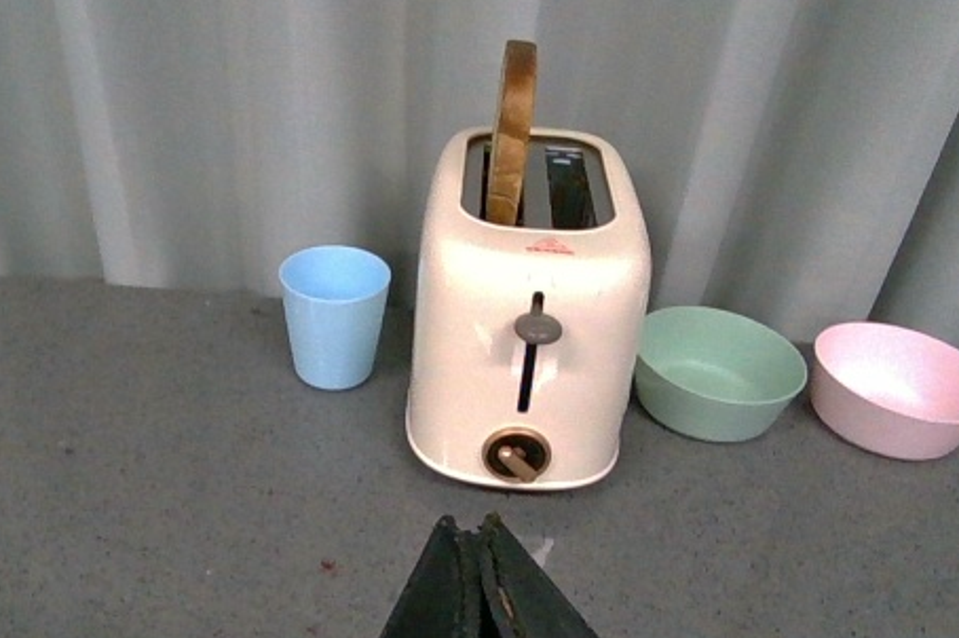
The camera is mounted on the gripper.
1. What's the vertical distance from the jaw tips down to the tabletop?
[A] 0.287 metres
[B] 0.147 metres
[A]
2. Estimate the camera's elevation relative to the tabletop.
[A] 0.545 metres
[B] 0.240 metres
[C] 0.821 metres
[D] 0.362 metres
[D]
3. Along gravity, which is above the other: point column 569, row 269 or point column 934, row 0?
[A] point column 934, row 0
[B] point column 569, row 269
[A]
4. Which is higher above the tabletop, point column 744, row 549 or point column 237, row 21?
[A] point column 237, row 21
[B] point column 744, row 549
[A]
